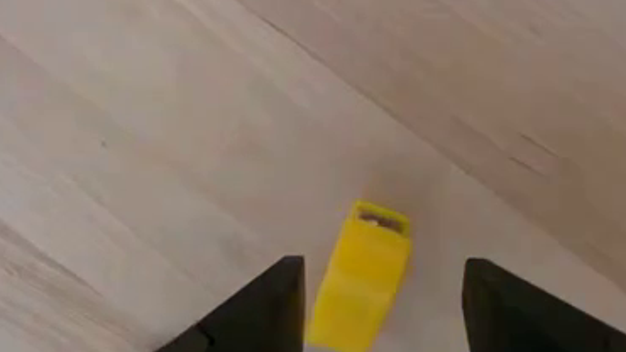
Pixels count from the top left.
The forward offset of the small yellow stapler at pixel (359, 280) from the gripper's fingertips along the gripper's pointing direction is 17 mm.
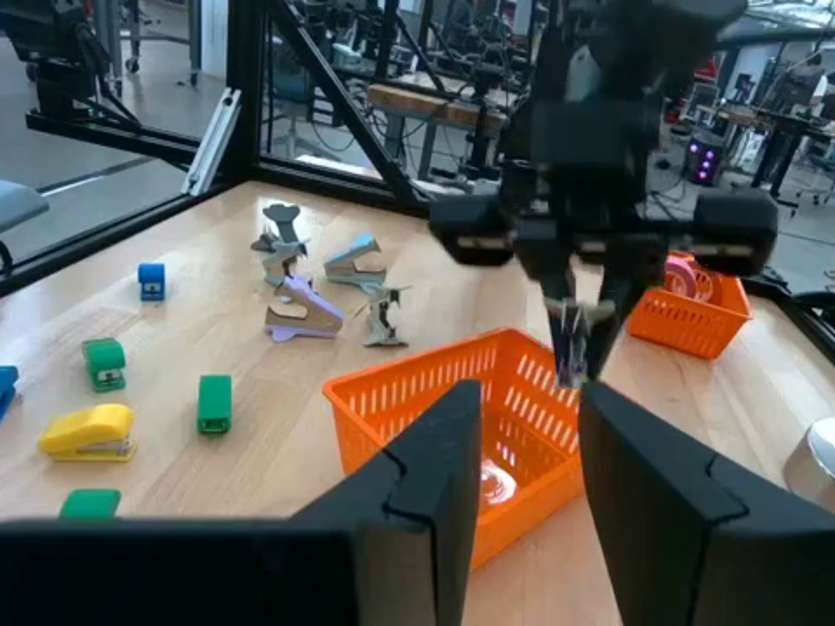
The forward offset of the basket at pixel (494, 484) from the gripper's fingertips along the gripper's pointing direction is 173 mm.
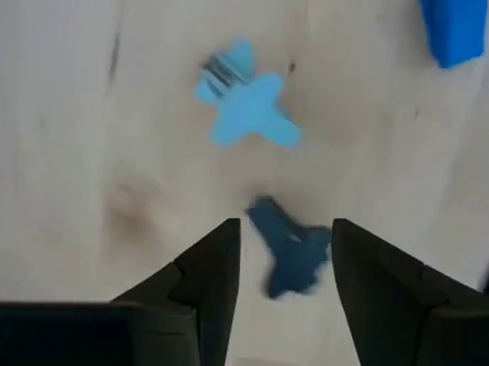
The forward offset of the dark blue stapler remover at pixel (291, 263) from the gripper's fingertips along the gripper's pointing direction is 57 mm.
